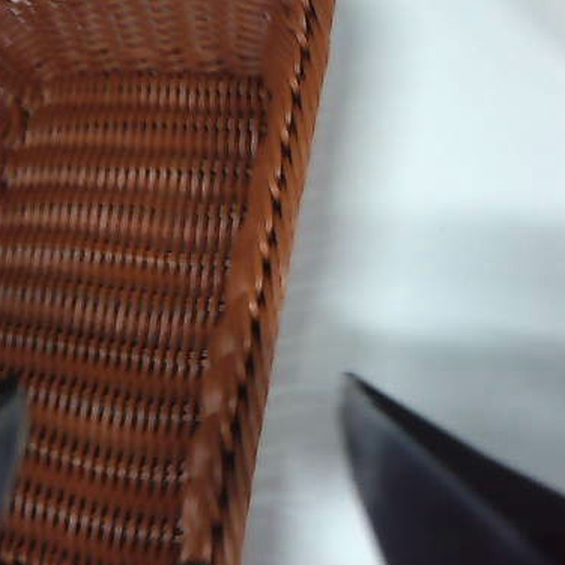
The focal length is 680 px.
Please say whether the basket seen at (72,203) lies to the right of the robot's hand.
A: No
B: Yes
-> A: No
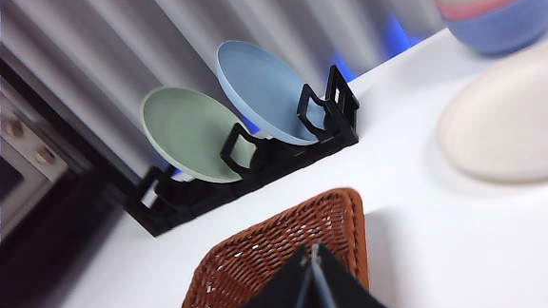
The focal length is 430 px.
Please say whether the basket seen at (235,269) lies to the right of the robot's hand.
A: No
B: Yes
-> A: No
